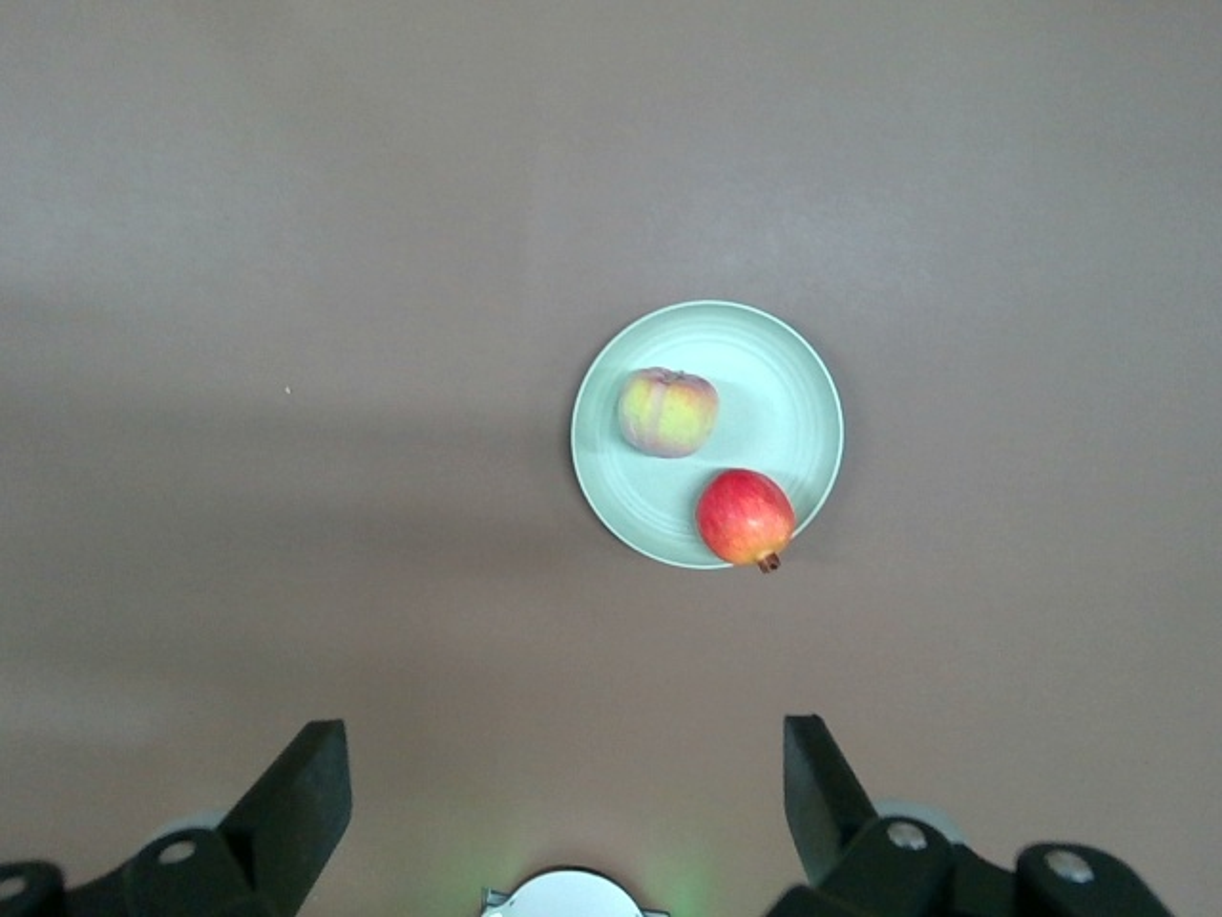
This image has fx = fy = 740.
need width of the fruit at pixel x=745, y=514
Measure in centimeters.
7.5
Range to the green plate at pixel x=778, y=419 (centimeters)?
62.5
